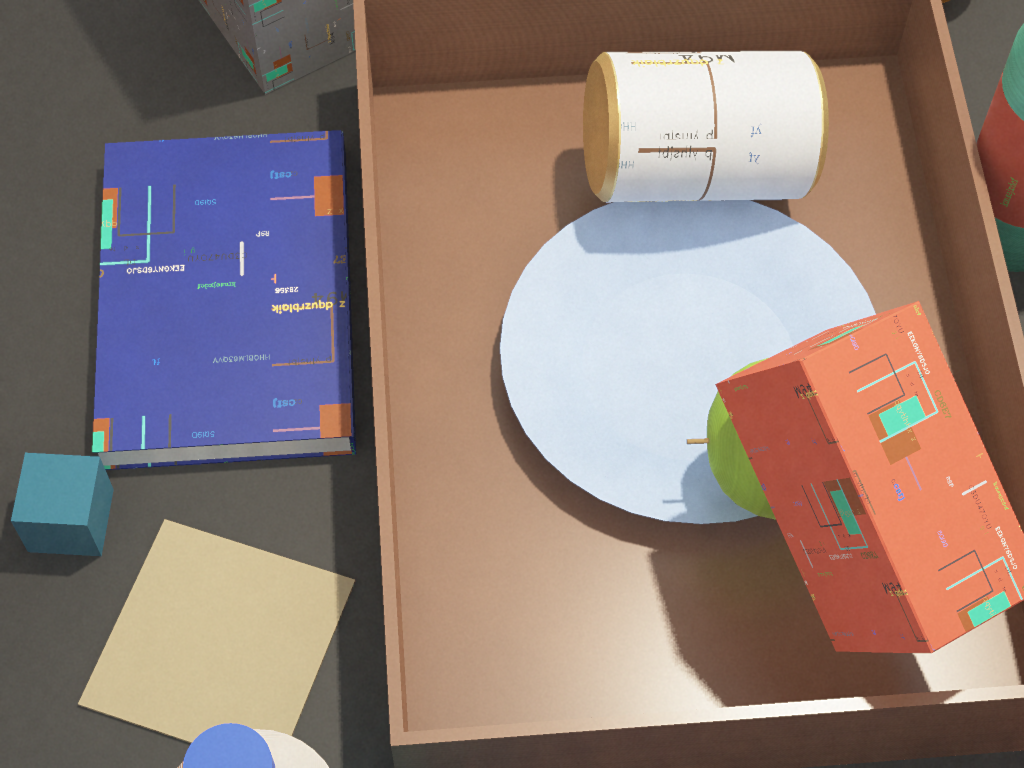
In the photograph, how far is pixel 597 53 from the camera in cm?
101.3

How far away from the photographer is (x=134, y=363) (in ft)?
3.02

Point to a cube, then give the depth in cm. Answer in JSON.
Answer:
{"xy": [62, 504], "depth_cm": 86.6}

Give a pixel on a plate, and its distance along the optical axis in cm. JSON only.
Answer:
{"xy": [660, 339], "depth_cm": 94.2}

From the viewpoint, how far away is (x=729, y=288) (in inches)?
37.66

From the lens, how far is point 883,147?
1005mm

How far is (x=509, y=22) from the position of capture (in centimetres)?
98.4

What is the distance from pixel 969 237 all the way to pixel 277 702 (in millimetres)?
401

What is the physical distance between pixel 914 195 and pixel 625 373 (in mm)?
191

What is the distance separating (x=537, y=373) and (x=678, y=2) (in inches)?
8.53

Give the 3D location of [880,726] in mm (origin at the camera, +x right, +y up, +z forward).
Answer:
(157, -146, 799)

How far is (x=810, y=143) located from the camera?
0.92m

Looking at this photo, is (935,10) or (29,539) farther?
(935,10)

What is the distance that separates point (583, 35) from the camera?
99.8 cm

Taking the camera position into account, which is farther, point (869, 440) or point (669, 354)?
point (669, 354)

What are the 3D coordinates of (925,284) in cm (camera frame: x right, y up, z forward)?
(21.2, 5.1, 96.3)

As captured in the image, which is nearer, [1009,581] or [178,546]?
[1009,581]

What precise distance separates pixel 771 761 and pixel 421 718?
0.16 m

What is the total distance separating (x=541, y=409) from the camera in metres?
0.91
